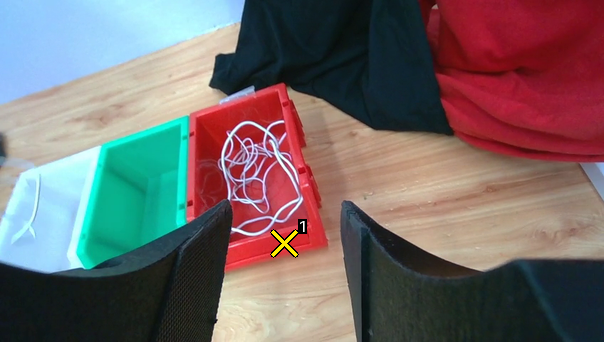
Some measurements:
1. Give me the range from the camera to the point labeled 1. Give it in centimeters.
29.3 centimeters
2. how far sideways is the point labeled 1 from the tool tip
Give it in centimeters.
0.9 centimeters to the left
